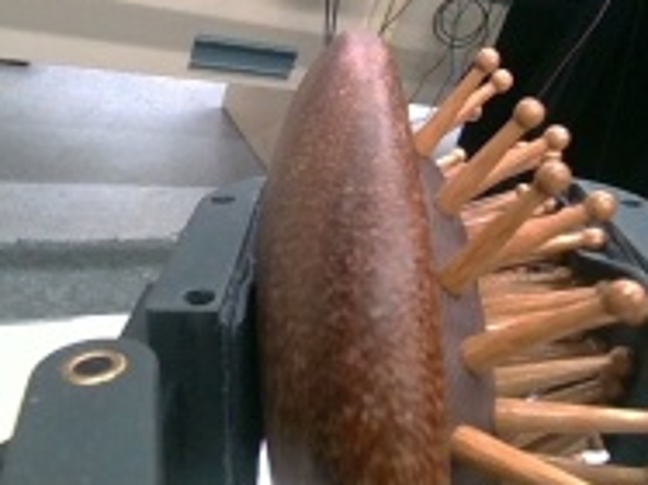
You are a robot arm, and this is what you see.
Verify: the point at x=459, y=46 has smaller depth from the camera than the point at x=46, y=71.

Yes.

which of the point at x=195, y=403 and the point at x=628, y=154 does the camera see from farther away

point at x=628, y=154

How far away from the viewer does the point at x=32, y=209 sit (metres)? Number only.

1.46

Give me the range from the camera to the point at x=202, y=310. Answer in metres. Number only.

0.08

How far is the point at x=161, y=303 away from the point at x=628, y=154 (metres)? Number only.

1.52

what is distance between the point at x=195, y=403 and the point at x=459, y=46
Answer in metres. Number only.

1.64

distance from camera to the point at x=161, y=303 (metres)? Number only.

0.08

